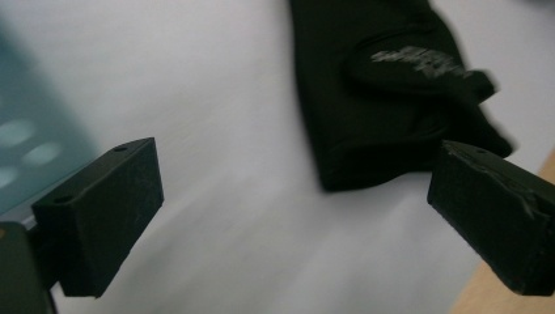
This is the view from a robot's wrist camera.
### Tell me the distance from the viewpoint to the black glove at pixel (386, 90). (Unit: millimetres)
approximately 151 mm

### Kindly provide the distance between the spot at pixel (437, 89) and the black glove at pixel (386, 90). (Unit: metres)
approximately 0.028 m

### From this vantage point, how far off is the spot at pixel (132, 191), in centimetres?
approximately 7.3 cm

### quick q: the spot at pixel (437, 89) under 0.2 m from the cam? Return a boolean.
true

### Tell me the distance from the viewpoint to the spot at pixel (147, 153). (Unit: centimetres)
approximately 7.9 cm

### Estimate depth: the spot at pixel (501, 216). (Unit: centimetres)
approximately 5.8 cm

